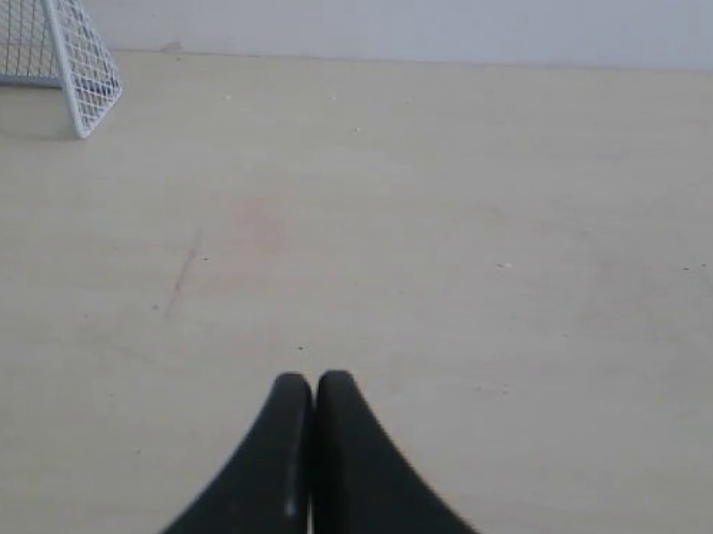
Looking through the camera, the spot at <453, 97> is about 61 centimetres away.
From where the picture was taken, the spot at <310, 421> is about 10 centimetres away.
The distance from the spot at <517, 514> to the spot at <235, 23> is 52 centimetres.
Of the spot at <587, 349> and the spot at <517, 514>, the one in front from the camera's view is the spot at <517, 514>.
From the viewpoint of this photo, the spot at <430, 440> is 33 centimetres away.
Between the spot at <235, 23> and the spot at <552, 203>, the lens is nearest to the spot at <552, 203>.
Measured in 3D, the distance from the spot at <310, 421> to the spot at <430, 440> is 24 centimetres.
